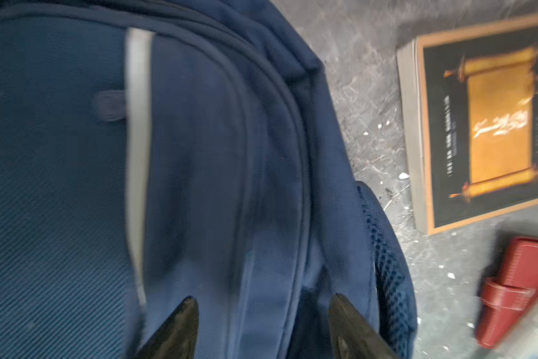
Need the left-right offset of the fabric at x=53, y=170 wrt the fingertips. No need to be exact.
Probably 10 cm left.

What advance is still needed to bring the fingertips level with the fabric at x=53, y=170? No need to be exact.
Looks like 4 cm.

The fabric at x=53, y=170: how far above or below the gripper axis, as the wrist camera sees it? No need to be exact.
Around 5 cm up, I think.

